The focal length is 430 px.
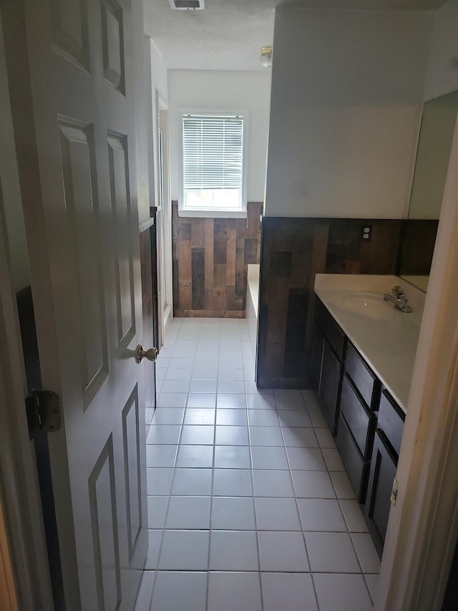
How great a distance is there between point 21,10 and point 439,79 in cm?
256

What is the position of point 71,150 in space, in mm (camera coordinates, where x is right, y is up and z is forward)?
(-320, 316, 874)

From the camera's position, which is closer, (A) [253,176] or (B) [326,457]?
(B) [326,457]

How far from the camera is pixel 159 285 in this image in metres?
3.74

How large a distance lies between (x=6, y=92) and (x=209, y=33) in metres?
2.68

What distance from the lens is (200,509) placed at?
6.86 feet

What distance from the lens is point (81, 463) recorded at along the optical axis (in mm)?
967

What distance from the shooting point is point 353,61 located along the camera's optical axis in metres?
2.64

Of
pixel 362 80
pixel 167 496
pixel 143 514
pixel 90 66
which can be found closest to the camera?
pixel 90 66

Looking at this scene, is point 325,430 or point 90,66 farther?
point 325,430

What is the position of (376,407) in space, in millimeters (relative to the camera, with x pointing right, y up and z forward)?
(635, -439, 1852)

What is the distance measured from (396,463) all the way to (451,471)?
67 cm

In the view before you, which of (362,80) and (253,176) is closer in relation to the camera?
(362,80)

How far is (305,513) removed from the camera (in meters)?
2.08

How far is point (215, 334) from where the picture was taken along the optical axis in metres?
4.32

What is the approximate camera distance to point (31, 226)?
0.74 m

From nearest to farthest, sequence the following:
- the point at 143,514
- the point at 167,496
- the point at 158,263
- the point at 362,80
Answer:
1. the point at 143,514
2. the point at 167,496
3. the point at 362,80
4. the point at 158,263

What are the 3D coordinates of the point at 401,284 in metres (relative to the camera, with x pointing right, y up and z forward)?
(1.16, 0.14, 2.88)

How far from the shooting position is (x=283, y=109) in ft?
8.91

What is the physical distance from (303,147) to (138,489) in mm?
2233

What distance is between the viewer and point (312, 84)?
268 cm

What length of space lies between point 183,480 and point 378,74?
266 cm

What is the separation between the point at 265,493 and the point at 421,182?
2.09 meters
